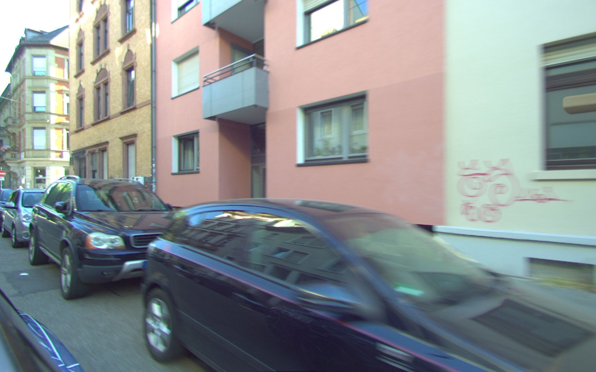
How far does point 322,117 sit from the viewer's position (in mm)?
7694

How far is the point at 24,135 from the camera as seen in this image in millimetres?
30759

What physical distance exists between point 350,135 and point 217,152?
455 cm

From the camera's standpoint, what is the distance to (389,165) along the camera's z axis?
582 cm

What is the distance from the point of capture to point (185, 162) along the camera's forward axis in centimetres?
1198

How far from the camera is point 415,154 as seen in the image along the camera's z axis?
548 cm

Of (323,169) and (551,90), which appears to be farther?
(323,169)

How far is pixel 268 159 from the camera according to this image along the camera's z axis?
7.96 meters

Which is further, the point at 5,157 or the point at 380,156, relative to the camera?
the point at 5,157

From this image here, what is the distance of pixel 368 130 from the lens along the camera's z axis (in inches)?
268

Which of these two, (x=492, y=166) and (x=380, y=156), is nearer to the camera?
(x=492, y=166)

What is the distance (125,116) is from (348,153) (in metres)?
12.0

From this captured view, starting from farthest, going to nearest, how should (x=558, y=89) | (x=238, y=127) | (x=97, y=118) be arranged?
(x=97, y=118) → (x=238, y=127) → (x=558, y=89)

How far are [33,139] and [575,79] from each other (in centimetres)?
3918

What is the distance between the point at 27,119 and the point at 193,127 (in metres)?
30.1

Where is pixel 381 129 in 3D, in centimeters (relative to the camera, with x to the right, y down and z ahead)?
(168, -103, 590)

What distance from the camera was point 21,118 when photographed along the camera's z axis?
3184cm

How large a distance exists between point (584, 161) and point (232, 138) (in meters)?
8.17

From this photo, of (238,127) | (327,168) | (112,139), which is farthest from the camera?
(112,139)

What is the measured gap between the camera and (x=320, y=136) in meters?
7.69

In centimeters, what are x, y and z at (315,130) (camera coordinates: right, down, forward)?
(60, -144, 838)

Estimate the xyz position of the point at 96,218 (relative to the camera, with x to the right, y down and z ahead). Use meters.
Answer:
(-2.87, 0.47, 4.52)

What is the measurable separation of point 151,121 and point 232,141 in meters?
5.02
